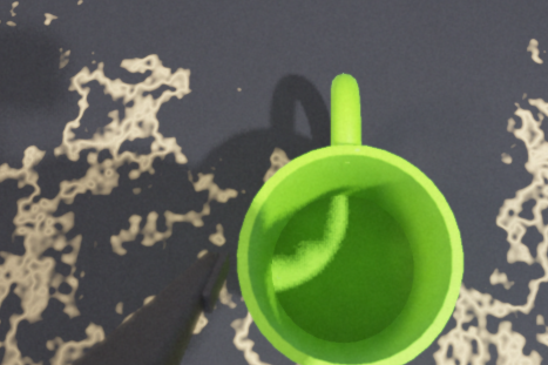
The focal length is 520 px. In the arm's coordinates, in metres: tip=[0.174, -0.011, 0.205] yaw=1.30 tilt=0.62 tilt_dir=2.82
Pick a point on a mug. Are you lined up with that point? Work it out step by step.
Mug: pixel (350, 254)
Going straight down, the gripper lands at: (360, 280)
Offset right in the picture ≈ -0.005 m
Offset up in the picture ≈ 0.010 m
Picture right, in the arm's axes = (cos(yaw), sin(yaw)) = (cos(1.30), sin(1.30)) = (0.267, 0.964)
Picture up, in the arm's axes = (-sin(yaw), cos(yaw)) = (-0.964, 0.267)
Move = offset right * picture right + offset up * picture up = -0.005 * (0.267, 0.964) + 0.010 * (-0.964, 0.267) = (-0.011, -0.002) m
Target = tip + move = (0.174, -0.011) + (-0.011, -0.002) = (0.163, -0.013) m
Length of the move = sqrt((-0.011)^2 + (-0.002)^2) = 0.011 m
Lined up (within 0.02 m)? 0.011 < 0.02, so yes
